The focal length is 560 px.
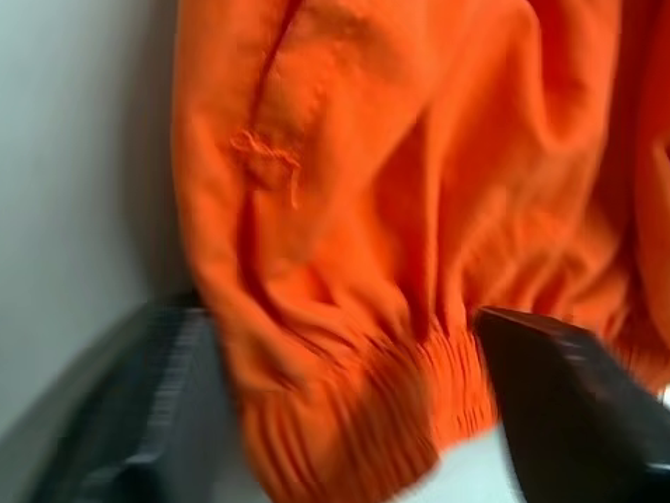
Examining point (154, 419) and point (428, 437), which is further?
point (428, 437)

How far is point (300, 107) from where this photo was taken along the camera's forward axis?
0.08 metres

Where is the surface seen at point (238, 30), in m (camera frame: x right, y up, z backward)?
(-0.012, 0.029, -0.073)

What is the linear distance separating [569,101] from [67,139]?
94 millimetres

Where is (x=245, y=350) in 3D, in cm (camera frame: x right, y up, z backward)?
(-1.4, -1.5, -8.5)

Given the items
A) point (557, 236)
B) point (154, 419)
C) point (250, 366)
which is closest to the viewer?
point (154, 419)

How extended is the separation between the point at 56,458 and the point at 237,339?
0.098 feet

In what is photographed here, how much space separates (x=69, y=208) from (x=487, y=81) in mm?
76

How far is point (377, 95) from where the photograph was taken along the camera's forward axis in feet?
0.27

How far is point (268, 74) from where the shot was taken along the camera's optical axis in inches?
2.93

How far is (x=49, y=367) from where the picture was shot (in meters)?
0.08

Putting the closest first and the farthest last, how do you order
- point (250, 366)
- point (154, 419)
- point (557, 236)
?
1. point (154, 419)
2. point (250, 366)
3. point (557, 236)

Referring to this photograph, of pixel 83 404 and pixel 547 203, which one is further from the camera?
pixel 547 203

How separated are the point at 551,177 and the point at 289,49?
0.06m

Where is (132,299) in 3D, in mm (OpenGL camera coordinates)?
(-33, -8, -90)

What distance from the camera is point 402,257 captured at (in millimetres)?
104

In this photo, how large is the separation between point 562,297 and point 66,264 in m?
0.11

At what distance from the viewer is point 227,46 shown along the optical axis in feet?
0.24

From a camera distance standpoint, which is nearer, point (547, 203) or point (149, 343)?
point (149, 343)

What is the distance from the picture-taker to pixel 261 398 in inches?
3.51

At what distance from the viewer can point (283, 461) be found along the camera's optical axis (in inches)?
3.65

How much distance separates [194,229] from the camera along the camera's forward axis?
0.254ft

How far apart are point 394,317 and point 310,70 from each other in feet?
0.15
